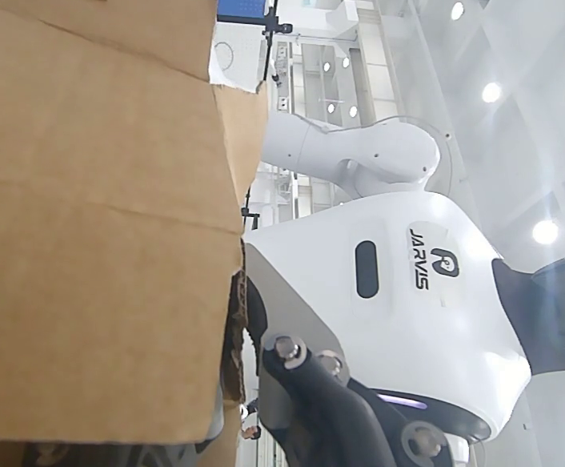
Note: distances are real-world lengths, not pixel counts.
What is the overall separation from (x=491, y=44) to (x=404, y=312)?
4932 mm

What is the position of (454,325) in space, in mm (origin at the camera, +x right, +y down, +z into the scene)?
(171, 92, 395)

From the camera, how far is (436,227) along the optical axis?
0.45m

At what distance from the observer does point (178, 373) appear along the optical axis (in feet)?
0.20

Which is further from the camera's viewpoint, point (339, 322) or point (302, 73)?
point (302, 73)

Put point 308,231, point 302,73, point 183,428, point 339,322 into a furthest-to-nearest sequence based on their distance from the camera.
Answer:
point 302,73 → point 308,231 → point 339,322 → point 183,428

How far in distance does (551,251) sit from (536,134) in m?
1.10

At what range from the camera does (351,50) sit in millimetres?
6074

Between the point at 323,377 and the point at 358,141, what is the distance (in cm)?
54.7

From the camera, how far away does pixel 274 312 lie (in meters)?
0.10

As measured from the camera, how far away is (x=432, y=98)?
5.05 m

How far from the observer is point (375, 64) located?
5769 mm

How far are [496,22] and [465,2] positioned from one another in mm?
599

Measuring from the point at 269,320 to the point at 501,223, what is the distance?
177.76 inches

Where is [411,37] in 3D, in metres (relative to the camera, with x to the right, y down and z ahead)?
(1.769, -2.688, 5.491)

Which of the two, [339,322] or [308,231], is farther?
[308,231]

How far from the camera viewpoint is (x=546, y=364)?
0.48 metres

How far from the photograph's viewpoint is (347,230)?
0.47 meters

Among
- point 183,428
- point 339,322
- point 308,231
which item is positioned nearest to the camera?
point 183,428

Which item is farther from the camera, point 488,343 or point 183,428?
point 488,343

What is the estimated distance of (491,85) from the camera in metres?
4.31

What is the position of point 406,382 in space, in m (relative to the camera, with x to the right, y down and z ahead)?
(0.123, 0.148, 0.387)

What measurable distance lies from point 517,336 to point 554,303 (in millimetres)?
71
